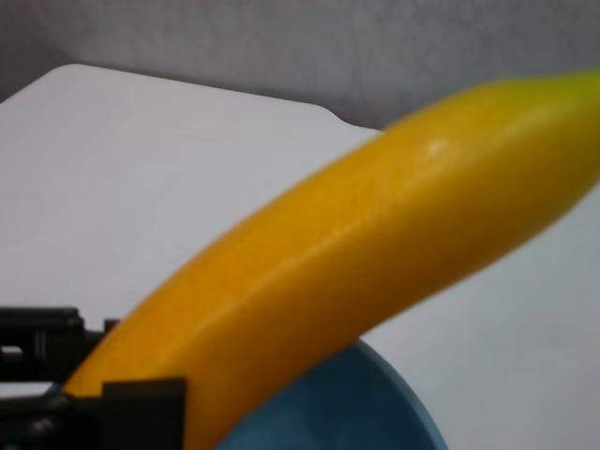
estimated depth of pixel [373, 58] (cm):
55.0
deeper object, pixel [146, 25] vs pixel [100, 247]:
pixel [146, 25]
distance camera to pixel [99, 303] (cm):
42.5
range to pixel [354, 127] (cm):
56.6
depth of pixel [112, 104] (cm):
66.5
